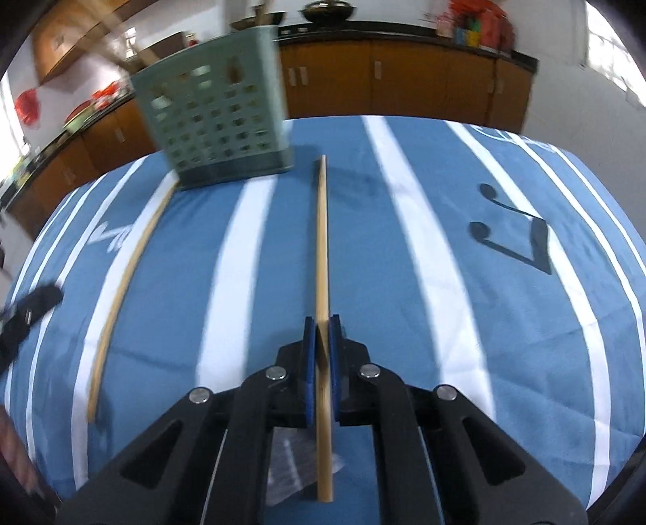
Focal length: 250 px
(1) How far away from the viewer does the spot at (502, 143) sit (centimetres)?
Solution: about 27.0 cm
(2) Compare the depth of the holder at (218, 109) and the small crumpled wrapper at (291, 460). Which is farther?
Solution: the holder
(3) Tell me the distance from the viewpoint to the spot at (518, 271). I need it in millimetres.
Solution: about 138 mm
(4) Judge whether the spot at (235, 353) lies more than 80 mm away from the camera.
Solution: yes
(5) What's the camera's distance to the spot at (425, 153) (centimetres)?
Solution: about 23.8 cm
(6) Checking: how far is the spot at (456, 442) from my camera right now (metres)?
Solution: about 0.045 m
